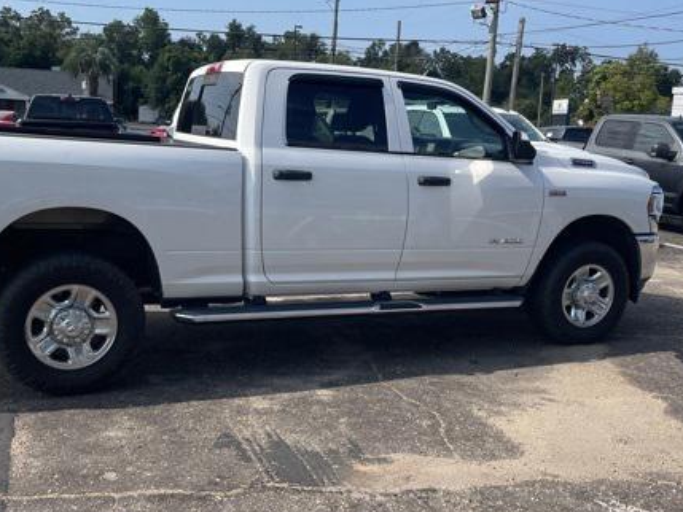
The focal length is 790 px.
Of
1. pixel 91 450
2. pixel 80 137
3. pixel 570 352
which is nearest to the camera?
pixel 91 450

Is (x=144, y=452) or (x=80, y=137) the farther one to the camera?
(x=80, y=137)

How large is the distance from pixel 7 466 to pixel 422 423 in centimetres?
226

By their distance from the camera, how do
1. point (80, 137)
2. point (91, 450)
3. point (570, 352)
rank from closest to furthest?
point (91, 450) < point (80, 137) < point (570, 352)

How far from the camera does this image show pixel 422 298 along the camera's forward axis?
6.02 m

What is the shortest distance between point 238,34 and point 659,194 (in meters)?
66.0

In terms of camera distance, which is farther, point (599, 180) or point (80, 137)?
point (599, 180)

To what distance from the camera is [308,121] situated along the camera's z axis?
17.2 feet

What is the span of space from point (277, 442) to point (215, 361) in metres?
1.44

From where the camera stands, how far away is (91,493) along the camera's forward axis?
11.9ft

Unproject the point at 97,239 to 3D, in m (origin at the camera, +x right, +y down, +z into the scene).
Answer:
(-1.52, -0.10, 4.89)

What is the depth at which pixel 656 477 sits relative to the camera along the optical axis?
4112 mm

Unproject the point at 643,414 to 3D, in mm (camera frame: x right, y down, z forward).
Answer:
(1877, 984, 4996)

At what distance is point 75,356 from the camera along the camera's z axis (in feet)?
15.4

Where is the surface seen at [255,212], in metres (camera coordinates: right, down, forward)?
(-0.54, -0.27, 4.94)

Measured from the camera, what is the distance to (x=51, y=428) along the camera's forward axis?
4.31m

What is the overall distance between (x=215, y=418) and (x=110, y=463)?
2.52 feet

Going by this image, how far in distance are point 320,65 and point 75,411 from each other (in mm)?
2707

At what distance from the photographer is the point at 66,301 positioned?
4.65m

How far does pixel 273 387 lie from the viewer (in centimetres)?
513

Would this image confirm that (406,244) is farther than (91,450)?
Yes

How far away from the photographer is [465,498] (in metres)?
3.78

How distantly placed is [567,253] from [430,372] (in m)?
1.47
